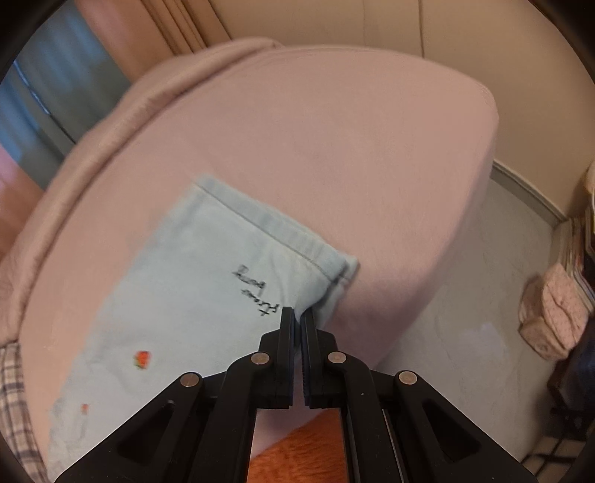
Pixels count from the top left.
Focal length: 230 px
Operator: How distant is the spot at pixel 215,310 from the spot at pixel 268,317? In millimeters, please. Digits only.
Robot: 36
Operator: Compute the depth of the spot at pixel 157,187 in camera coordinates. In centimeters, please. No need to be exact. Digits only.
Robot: 20
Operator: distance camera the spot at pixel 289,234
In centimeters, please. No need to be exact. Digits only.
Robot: 14
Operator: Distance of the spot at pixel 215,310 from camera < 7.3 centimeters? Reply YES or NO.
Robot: NO.
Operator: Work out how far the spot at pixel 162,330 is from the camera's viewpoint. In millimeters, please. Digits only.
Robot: 136
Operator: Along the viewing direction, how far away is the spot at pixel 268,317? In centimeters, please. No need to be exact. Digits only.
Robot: 12
